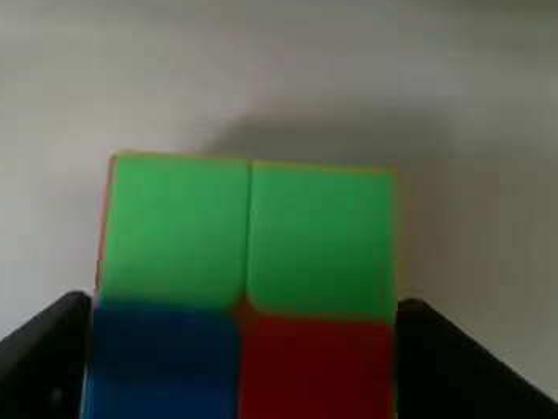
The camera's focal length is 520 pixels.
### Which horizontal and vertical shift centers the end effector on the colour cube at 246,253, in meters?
right 0.000 / up 0.014

